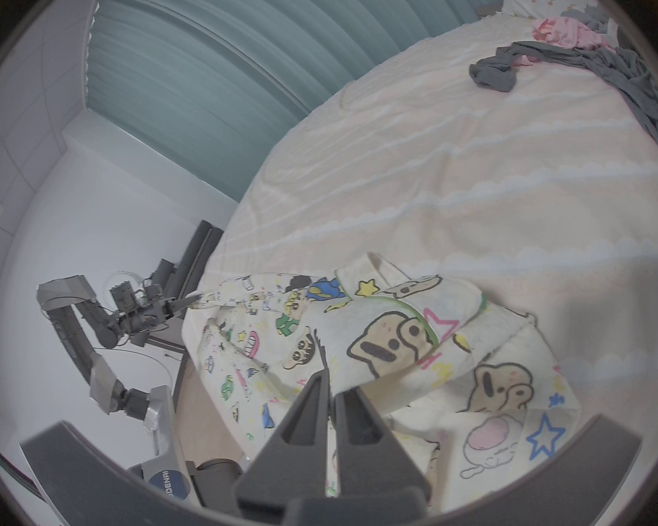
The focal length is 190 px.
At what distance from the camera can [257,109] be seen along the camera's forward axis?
1259 millimetres

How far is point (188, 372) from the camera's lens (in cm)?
180.2

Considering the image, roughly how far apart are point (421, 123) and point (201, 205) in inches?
101.60

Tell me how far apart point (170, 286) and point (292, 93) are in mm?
2232

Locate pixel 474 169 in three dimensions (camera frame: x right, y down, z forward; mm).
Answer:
(150, -98, 160)

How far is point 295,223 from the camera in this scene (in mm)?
377

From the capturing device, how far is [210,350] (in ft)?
1.208

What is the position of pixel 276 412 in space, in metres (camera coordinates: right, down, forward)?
(-0.047, 0.135, 0.143)

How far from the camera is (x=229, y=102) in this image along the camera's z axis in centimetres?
120.6

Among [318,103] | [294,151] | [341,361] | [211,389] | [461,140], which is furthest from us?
[318,103]

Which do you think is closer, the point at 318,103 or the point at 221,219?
the point at 318,103

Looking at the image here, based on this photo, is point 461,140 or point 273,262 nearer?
point 461,140

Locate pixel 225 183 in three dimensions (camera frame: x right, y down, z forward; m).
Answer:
(-1.270, -0.990, 2.117)

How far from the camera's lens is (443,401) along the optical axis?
0.095 meters

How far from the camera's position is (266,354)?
248 mm

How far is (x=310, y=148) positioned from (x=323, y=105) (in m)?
0.594

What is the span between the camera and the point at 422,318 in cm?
9.2

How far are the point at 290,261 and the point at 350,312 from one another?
22.5 cm

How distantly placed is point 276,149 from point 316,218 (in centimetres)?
113.2

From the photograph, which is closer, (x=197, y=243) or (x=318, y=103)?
(x=318, y=103)

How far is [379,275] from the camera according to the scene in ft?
0.593

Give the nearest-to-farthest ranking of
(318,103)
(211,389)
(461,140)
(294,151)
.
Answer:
(461,140) → (211,389) → (294,151) → (318,103)

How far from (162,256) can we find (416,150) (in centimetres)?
266.3
